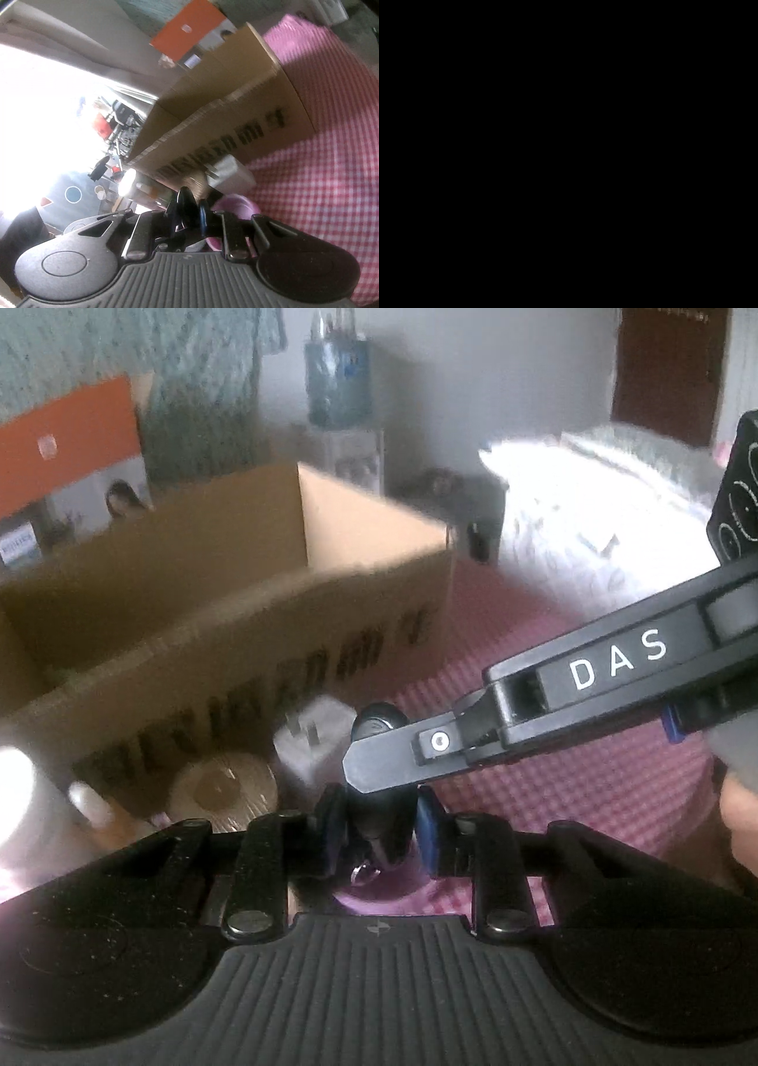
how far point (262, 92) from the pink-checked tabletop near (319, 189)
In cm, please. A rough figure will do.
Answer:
11 centimeters
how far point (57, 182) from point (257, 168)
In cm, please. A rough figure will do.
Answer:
219 centimeters
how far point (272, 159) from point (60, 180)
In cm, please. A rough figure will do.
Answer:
221 centimeters
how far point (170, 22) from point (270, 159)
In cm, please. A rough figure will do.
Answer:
94 centimeters
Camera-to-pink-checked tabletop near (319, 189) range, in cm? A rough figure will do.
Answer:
14 centimeters
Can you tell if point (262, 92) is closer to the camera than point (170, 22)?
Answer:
Yes
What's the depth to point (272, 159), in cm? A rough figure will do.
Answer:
21 centimeters
